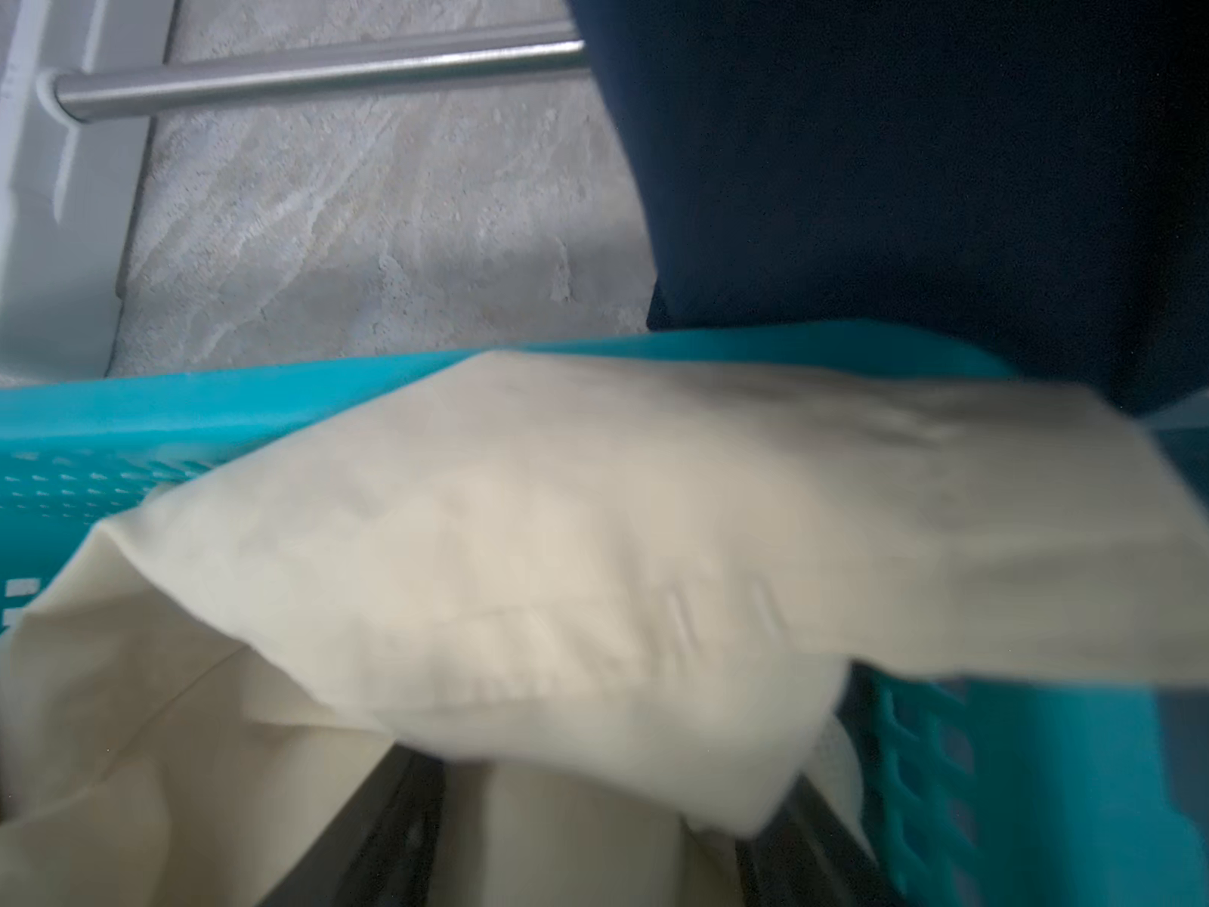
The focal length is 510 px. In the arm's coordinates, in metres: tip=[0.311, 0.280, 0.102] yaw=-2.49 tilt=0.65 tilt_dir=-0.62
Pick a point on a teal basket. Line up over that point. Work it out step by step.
Teal basket: pixel (1016, 810)
Going straight down, the gripper lands at: (653, 647)
Gap right in the image ≈ 0.065 m
Gap up in the image ≈ -0.001 m
Image right, in the arm's axes = (cos(yaw), sin(yaw)) = (cos(-2.49), sin(-2.49)) = (-0.795, -0.606)
Image up, in the arm's axes = (-sin(yaw), cos(yaw)) = (0.606, -0.795)
Move = gap right · image right + gap up · image up = 0.065 · (-0.795, -0.606) + (-0.001) · (0.606, -0.795) = (-0.052, -0.039) m
New position = tip + move = (0.311, 0.280) + (-0.052, -0.039) = (0.259, 0.241) m
Length of the move = √((-0.052)² + (-0.039)²) = 0.065 m
Already lined up (within 0.02 m)? 0.065 ≥ 0.02, so no
